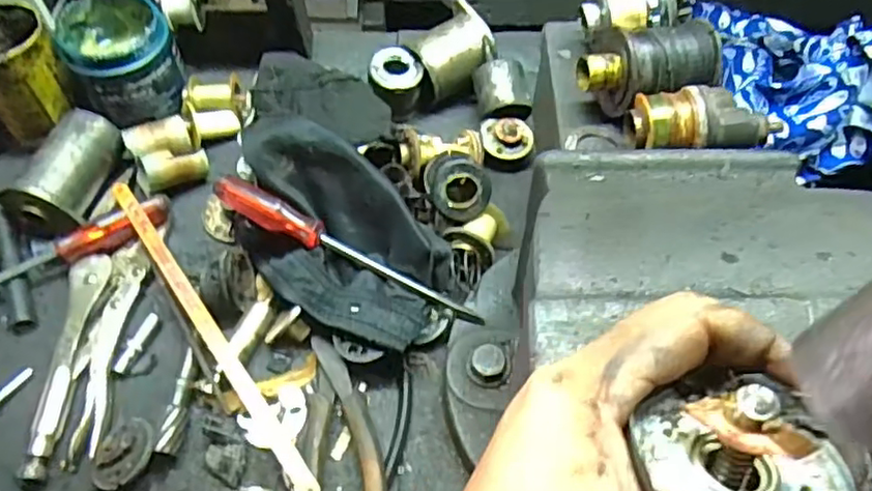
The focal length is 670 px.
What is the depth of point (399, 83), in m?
0.61
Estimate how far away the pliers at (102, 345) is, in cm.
50.8
